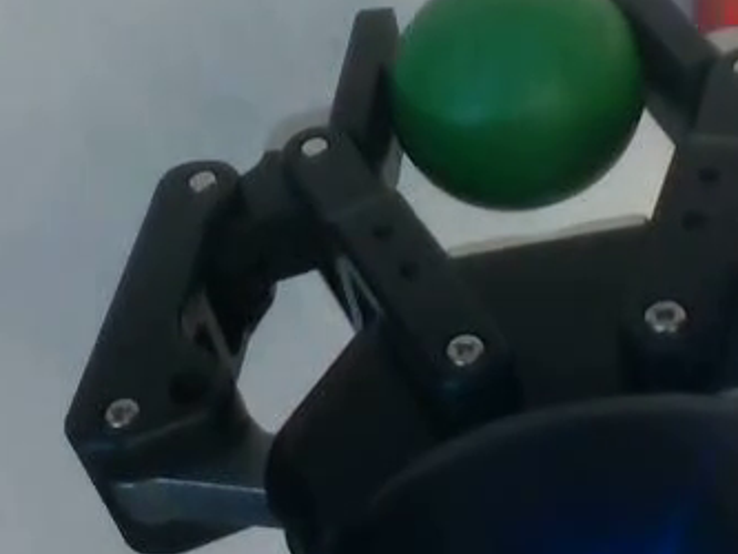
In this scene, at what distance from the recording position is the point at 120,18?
15.79 inches

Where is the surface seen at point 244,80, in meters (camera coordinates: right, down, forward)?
(-0.038, -0.061, 0.414)

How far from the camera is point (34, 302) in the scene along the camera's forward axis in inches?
19.18

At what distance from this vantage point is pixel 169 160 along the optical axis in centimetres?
43.8

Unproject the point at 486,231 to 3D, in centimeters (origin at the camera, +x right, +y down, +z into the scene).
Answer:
(3.9, -1.5, 45.0)

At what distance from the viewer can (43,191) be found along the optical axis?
0.450 meters

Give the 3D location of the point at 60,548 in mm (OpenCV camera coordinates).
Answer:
(-134, 118, 590)

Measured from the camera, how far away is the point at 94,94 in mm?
421

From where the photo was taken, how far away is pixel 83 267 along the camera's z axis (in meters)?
0.474

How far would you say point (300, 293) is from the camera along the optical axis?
18.74 inches

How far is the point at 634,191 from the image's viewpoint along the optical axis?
43.6 centimetres

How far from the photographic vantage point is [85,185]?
1.467ft
